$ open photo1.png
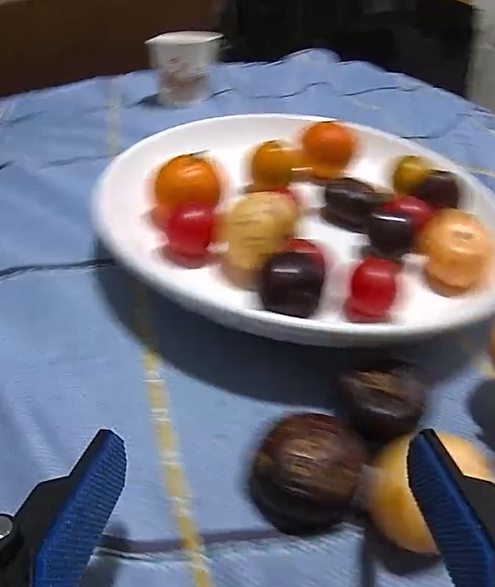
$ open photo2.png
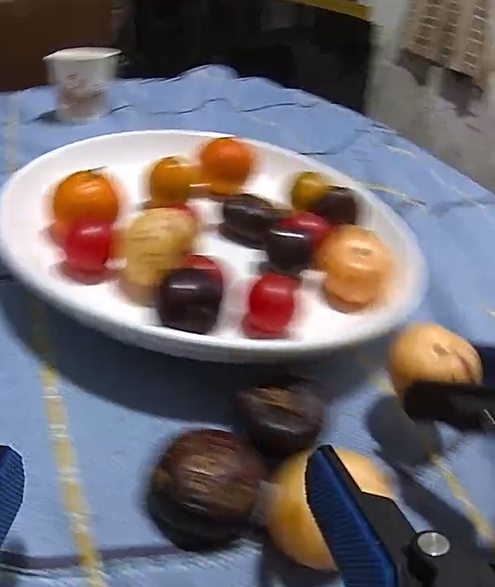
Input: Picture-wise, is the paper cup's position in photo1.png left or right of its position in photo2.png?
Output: right
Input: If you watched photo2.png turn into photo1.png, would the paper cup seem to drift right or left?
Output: right
